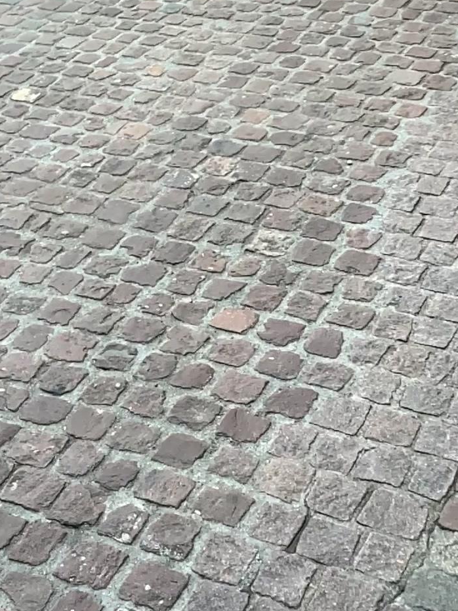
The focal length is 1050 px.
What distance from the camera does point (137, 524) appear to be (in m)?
1.92

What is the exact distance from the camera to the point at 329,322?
94.7 inches

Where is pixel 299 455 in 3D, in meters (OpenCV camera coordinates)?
(0.14, 0.29, 2.05)

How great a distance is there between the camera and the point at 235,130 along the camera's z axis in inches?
128

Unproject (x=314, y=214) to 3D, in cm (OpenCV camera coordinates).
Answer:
(23, -24, 280)

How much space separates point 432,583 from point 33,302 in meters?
1.24

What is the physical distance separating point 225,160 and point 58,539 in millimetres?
1484

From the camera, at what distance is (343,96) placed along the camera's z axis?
338cm

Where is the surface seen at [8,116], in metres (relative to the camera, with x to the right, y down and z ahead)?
(-0.73, -0.63, 3.49)

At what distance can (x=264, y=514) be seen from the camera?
6.30ft

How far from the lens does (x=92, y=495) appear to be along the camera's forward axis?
1.99 m

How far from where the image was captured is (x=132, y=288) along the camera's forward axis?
2581 millimetres

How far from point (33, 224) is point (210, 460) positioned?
3.59ft

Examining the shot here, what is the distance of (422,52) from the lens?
3642mm

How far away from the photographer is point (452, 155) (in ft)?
9.84
